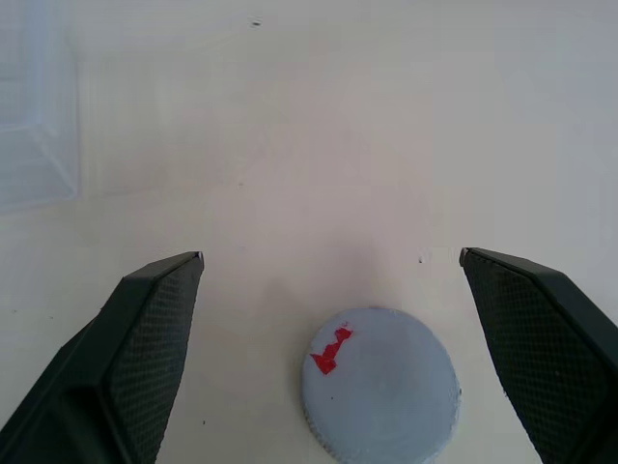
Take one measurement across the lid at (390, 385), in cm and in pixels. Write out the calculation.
Actual size ≈ 4.6 cm
Endpoints: (301, 385), (459, 385)
Apparent size = 459 - 301 = 158 px
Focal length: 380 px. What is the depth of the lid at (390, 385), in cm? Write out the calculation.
Distance from the camera = focal length · actual size / apparent size = 380 · 4.6 / 158 = 11.1 cm
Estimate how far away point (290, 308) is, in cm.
12.9
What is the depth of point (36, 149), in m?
0.15
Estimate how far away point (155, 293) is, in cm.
7.2
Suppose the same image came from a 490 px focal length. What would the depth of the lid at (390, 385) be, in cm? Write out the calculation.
Distance from the camera = focal length · actual size / apparent size = 490 · 4.6 / 158 = 14.3 cm
